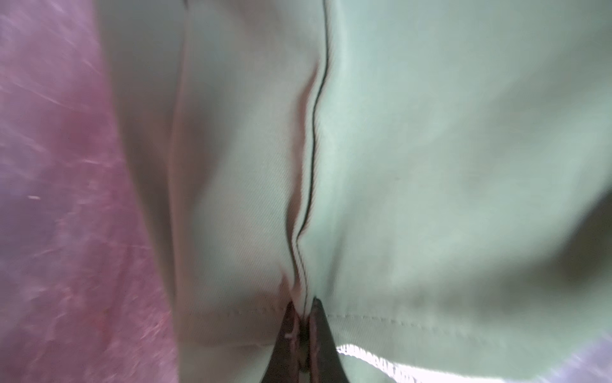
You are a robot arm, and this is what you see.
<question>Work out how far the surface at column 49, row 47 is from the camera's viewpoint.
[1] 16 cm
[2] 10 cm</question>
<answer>[2] 10 cm</answer>
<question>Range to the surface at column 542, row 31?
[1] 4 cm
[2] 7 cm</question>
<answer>[2] 7 cm</answer>
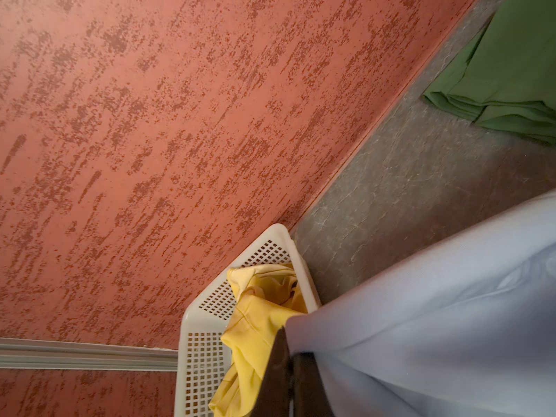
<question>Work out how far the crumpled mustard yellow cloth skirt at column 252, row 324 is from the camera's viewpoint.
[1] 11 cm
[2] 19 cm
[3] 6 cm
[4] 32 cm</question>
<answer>[4] 32 cm</answer>
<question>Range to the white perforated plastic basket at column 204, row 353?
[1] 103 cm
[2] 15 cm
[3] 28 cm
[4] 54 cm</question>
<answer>[4] 54 cm</answer>
